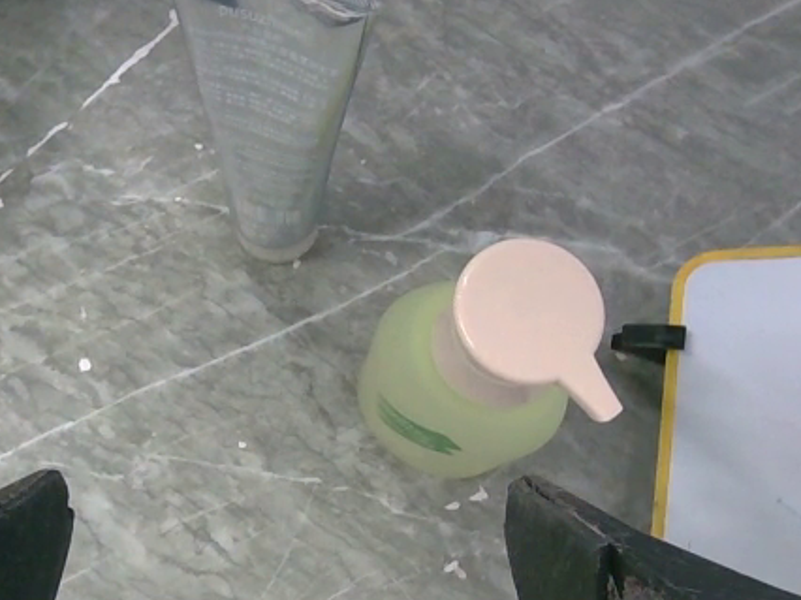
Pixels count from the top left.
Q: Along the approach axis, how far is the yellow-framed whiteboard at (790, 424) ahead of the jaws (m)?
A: 0.134 m forward.
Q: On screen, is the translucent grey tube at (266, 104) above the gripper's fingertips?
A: Yes.
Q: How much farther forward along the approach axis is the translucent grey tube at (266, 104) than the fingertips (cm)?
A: Looks like 19.2 cm.
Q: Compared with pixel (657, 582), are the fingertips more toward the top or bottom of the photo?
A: The fingertips are closer to the top edge than pixel (657, 582).
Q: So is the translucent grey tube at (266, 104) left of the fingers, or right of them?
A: For the translucent grey tube at (266, 104), it's left.
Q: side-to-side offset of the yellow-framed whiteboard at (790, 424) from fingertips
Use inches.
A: 9.2 in right.
